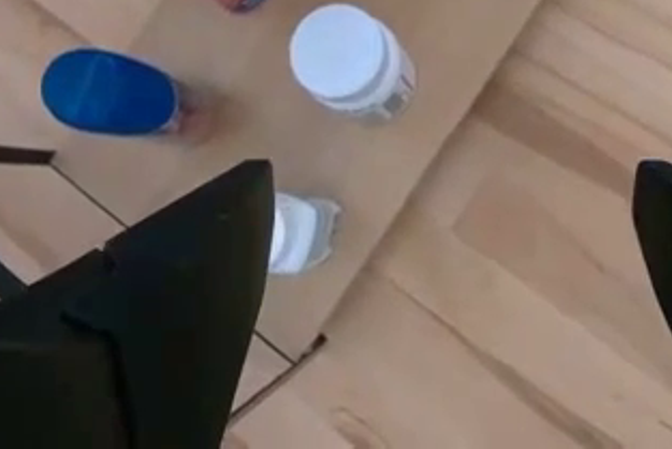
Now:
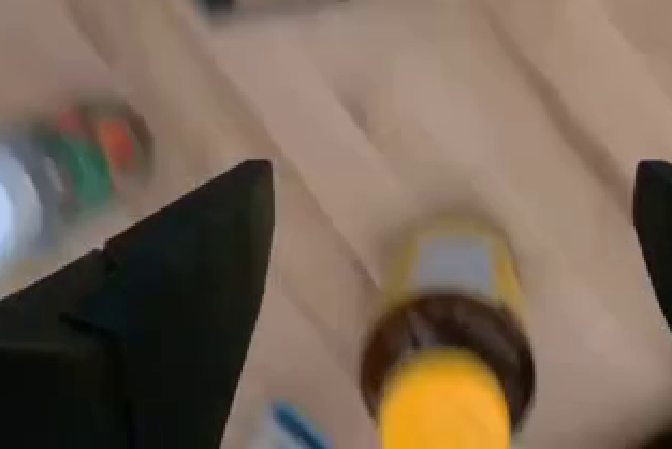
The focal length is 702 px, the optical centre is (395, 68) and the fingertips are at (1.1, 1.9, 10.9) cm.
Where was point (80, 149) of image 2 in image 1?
out of view
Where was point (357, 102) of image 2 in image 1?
[356, 432]
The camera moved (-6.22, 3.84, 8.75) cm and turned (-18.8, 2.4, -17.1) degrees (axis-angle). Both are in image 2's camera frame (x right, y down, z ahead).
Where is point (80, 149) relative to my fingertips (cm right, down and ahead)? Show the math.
In image 1: out of view, so can't triangulate
Depth ≈ 32.3 cm
Right of the camera = (x − centre x) × depth ÷ focal length = (80 − 395) × 32.3 ÷ 702 = -14.5 cm
Down from the camera = (y − centre y) × depth ÷ focal length = (149 − 68) × 32.3 ÷ 702 = 3.7 cm
From the fingertips = (right, down, depth) − fingertips = (-14.5, 3.7, 32.3) − (1.1, 1.9, 10.9) = (-15.6, 1.8, 21.4) cm
Between the fingers? no
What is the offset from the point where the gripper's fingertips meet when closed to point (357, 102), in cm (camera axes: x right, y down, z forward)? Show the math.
In image 1: (356, 432)
Lens distortion: small
Without the rotation = (356, 432) rotated by (18.8, -2.4, 17.1) degrees = (269, 150)
Parallax in x = 269 − 357 = -88 px
Pixels from centre = 269 − 395 = -126 px
Depth = (focal length × move right − pixels from centre × move ahead) ÷ parallax = (702 × (-6.22) − (-126) × 8.75) ÷ (-88) = (-4366.44 − (-1102.5)) ÷ (-88) = -3263.94 ÷ (-88) = 37.1 cm
Right of the camera = (x − centre x) × depth ÷ focal length = (357 − 395) × 37.1 ÷ 702 = -2.0 cm
Down from the camera = (y − centre y) × depth ÷ focal length = (102 − 68) × 37.1 ÷ 702 = 1.8 cm
From the fingertips = (right, down, depth) − fingertips = (-2.0, 1.8, 37.1) − (1.1, 1.9, 10.9) = (-3.1, -0.1, 26.2) cm
Between the fingers? no
